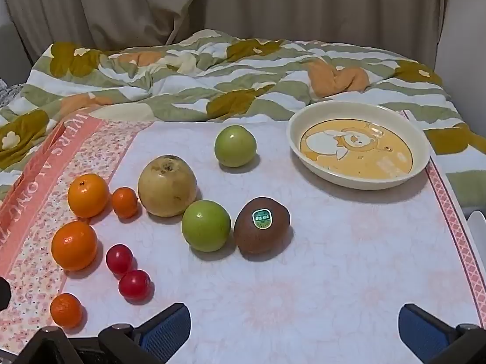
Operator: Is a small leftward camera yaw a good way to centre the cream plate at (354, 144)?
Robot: No.
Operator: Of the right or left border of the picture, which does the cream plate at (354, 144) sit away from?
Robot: Left.
